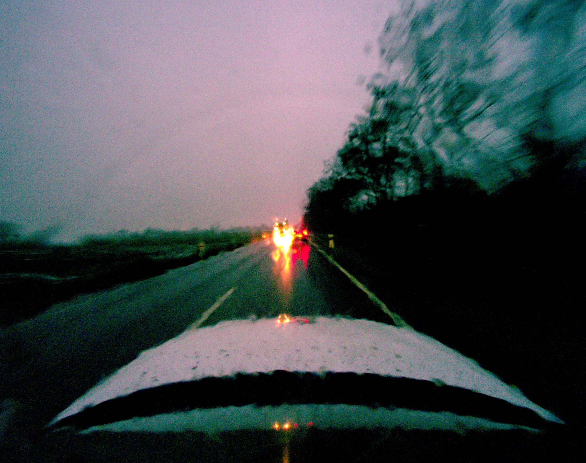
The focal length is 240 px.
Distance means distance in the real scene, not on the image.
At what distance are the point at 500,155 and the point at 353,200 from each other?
70.3 ft

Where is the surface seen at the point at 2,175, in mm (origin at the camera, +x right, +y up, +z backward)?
(-8993, 1694, -7332)

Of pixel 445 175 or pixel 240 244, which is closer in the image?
pixel 445 175

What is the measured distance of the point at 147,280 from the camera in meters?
8.06

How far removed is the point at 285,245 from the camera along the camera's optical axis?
75.2ft

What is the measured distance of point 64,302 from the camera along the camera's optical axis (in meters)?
7.37

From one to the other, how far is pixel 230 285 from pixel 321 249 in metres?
11.0

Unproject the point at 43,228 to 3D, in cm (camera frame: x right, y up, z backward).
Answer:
(-843, 12, -806)

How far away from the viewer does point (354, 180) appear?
22336mm

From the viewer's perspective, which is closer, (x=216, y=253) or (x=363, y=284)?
(x=363, y=284)

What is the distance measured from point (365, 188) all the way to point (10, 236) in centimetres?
2314

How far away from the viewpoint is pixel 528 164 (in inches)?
420

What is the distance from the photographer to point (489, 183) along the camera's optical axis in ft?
35.4

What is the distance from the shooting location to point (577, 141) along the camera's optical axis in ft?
32.1

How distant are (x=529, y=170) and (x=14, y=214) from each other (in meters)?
19.9

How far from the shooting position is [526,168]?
444 inches

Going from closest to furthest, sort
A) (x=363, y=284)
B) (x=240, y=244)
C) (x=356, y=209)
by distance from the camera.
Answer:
(x=363, y=284), (x=240, y=244), (x=356, y=209)

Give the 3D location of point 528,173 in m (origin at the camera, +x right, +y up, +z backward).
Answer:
(10.72, 2.60, -10.71)

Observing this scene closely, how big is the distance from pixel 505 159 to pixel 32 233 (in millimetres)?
20011

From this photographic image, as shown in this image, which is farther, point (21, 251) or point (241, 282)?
point (21, 251)

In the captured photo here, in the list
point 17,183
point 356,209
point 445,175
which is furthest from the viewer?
point 356,209

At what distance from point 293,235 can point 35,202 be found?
56.8 ft

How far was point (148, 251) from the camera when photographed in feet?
125
